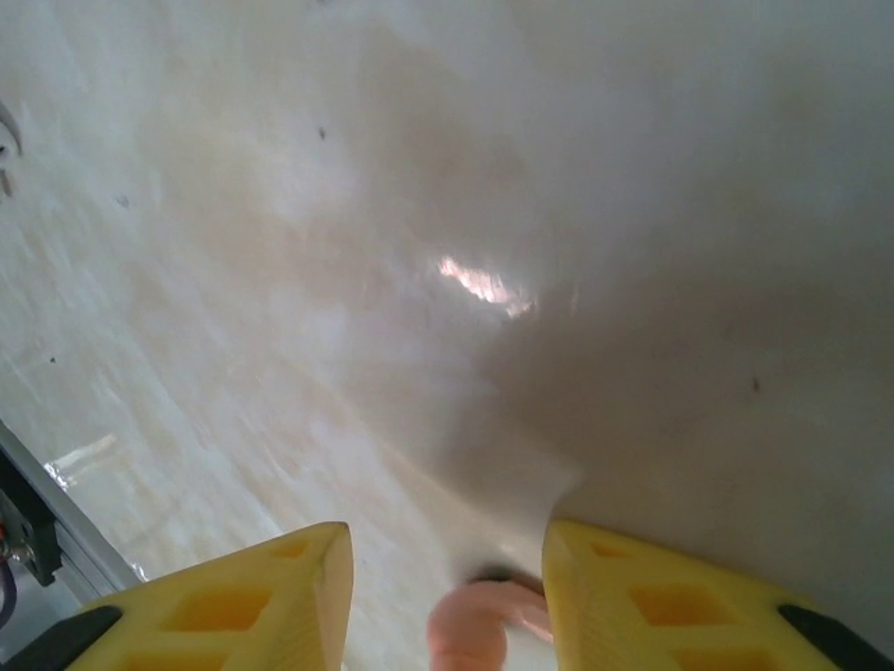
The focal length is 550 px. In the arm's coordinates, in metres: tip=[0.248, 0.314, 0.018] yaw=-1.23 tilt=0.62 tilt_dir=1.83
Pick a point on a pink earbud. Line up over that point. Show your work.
Pink earbud: at (482, 631)
Going straight down, the gripper lands at: (478, 520)
Gap right in the picture ≈ 0.006 m
Gap up in the picture ≈ -0.019 m
Picture right, in the arm's axes = (cos(yaw), sin(yaw)) = (cos(-1.23), sin(-1.23)) = (0.334, -0.942)
Picture up, in the arm's axes = (-sin(yaw), cos(yaw)) = (0.942, 0.334)
Move = gap right · picture right + gap up · picture up = 0.006 · (0.334, -0.942) + (-0.019) · (0.942, 0.334) = (-0.016, -0.012) m
Target = tip + move = (0.248, 0.314) + (-0.016, -0.012) = (0.232, 0.302) m
Distance to move = √((-0.016)² + (-0.012)²) = 0.02000 m
Lined up before the move (within 0.02 m)? 0.02000 ≥ 0.02, so no
